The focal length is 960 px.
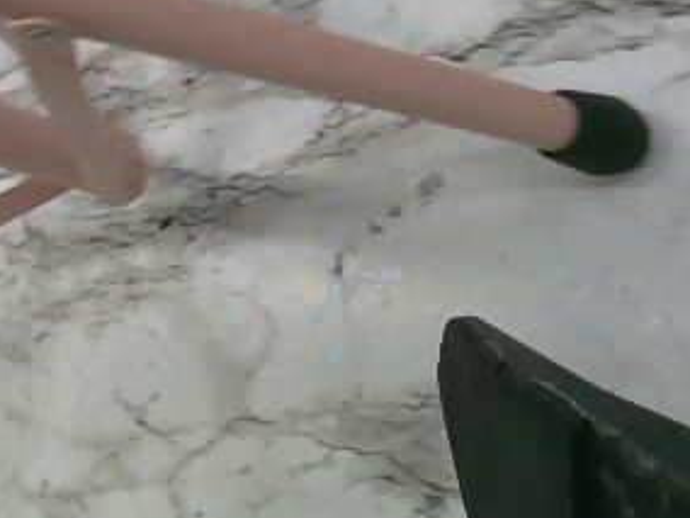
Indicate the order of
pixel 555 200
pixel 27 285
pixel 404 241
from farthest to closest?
pixel 27 285, pixel 404 241, pixel 555 200

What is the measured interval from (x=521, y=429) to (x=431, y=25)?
192mm

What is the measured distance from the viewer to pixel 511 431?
123mm

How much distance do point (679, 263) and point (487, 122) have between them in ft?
0.205

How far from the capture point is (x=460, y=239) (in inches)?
10.78

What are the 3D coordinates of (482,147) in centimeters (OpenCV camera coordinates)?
(3.8, -3.2, 27.5)

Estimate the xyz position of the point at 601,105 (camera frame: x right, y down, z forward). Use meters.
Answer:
(0.061, -0.037, 0.239)

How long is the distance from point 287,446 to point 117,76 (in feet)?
0.510

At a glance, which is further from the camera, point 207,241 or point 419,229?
point 207,241

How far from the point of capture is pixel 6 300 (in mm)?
365

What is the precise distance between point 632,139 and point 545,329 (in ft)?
0.173

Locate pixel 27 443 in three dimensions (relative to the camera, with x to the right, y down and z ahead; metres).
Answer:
(-0.118, 0.069, 0.346)

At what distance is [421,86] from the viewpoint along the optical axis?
0.208 m

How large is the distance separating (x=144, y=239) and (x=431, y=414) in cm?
12.3

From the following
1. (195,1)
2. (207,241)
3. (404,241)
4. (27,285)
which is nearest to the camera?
(195,1)

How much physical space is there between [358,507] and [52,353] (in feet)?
0.450

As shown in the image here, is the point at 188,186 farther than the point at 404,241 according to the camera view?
Yes

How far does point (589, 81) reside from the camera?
0.263 meters

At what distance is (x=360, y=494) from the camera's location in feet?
0.909

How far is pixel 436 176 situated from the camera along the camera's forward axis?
280 mm

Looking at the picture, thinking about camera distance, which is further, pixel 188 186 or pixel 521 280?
pixel 188 186

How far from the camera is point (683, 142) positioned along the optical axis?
24.8 centimetres

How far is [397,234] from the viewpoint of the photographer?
0.284m
